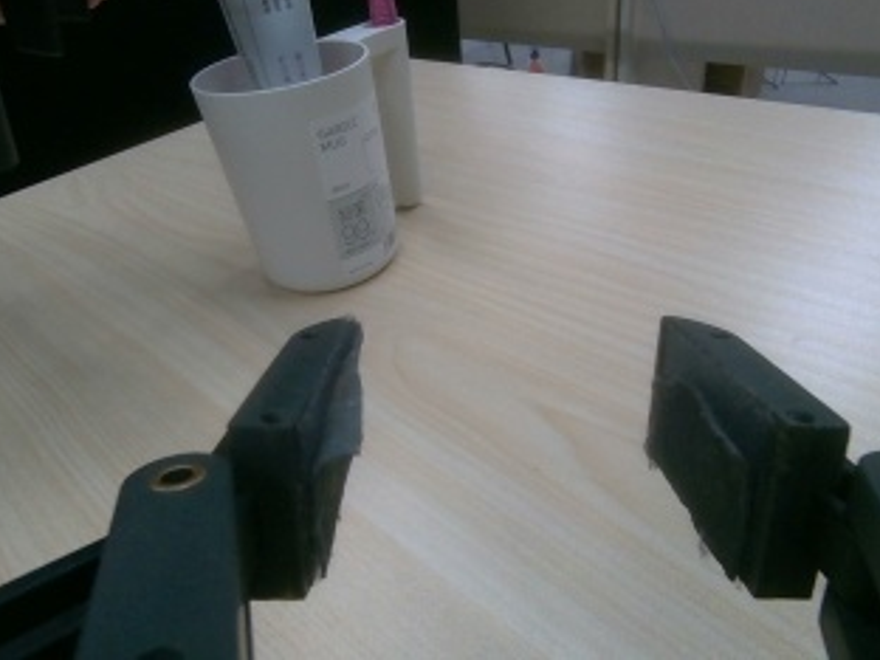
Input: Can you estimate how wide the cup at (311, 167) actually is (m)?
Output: It measures about 0.068 m.
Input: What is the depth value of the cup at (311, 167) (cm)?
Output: I'd estimate 24.8 cm.
